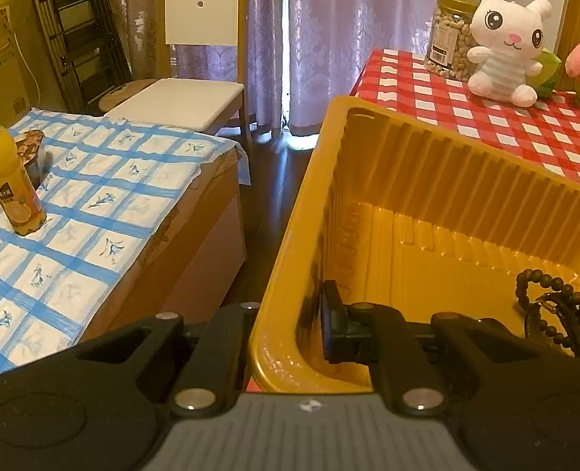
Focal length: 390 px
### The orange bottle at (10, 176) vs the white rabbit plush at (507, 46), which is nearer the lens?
white rabbit plush

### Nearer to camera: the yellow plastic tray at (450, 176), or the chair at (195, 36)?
yellow plastic tray

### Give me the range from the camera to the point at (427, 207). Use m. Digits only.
0.264

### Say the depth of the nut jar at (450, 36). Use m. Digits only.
0.518

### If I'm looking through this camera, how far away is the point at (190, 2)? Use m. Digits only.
1.225

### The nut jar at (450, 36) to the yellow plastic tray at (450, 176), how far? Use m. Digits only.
0.409

